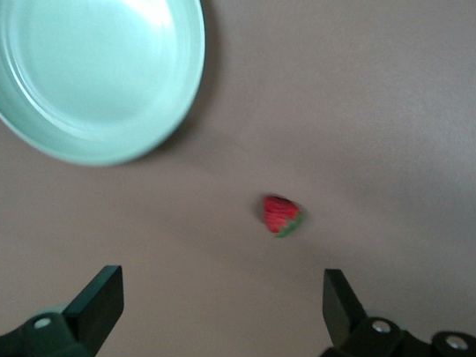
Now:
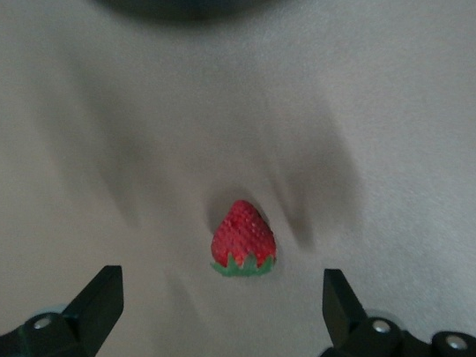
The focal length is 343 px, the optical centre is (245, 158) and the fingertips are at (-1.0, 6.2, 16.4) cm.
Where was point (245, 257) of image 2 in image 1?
[284, 221]
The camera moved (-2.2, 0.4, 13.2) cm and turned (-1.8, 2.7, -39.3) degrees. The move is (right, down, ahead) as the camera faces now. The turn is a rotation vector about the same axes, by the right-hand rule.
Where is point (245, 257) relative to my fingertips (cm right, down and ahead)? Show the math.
Match in image 1: (284, 221)
Lens distortion: small
With the camera's turn undone = (284, 221) rotated by (1.8, -2.7, 39.3) degrees = (224, 216)
Disparity in y = 216 - 257 = -41 px
Pixels from centre = 216 - 158 = 58 px
Depth = (focal length × move down - pixels from centre × move ahead) / disparity = (343 × 0.4 - 58 × 13.2) / (-41) = (137.2 - 765.6) / (-41) = -628.4 / (-41) = 15.3 cm
Right of the camera = (x - centre x) × depth / focal length = (245 - 245) × 15.3 / 343 = 0.0 cm
Down from the camera = (y - centre y) × depth / focal length = (257 - 158) × 15.3 / 343 = 4.4 cm
From the fingertips = (right, down, depth) - fingertips = (0.0, 4.4, 15.3) - (-1.0, 6.2, 16.4) = (1.0, -1.8, -1.1) cm
Between the fingers? no
